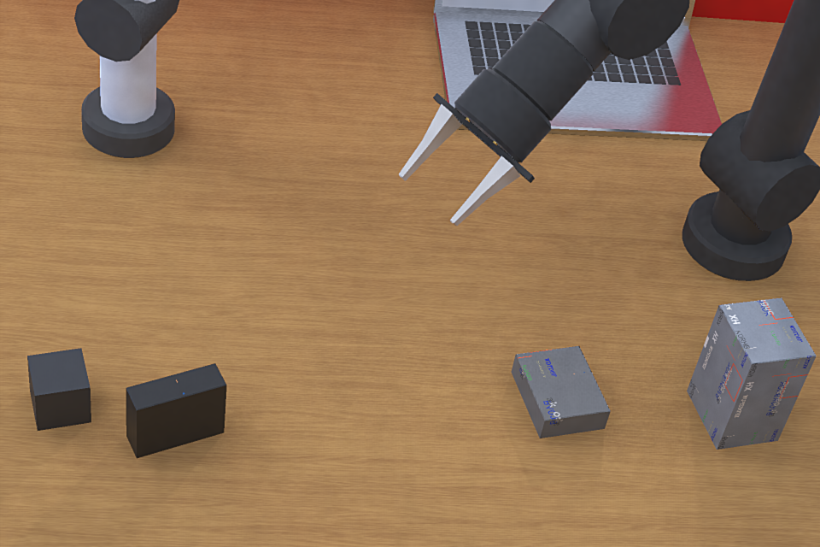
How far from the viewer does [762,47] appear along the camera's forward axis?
2.025 m

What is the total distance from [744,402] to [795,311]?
24.0 centimetres

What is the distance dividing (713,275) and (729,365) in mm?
243

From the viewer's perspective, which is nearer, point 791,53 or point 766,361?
point 766,361

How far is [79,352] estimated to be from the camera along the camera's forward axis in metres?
1.436

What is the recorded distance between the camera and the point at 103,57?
1654 millimetres

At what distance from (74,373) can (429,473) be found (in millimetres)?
343

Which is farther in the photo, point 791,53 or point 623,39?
point 791,53

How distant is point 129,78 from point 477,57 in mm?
464

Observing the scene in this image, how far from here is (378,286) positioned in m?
1.618

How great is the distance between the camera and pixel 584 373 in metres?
1.525

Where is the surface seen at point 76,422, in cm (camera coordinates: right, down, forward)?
(-31.2, 13.9, 143.6)

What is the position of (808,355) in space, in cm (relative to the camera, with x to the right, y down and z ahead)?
(37.4, 7.7, 144.1)

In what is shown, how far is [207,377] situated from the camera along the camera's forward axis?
1.407 m

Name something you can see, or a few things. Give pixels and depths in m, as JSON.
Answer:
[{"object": "block", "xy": [59, 389], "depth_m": 1.401}]

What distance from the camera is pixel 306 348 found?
1.543 meters

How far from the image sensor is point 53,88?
1786 mm

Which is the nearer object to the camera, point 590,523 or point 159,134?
point 590,523
